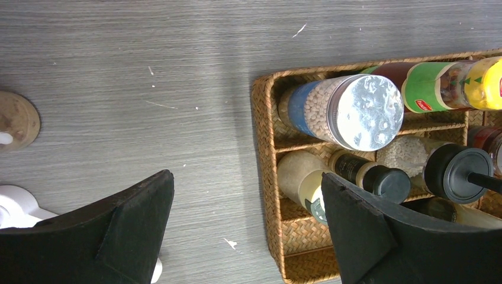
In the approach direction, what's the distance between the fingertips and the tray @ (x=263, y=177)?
0.089 m
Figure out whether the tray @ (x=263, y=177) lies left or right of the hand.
Right
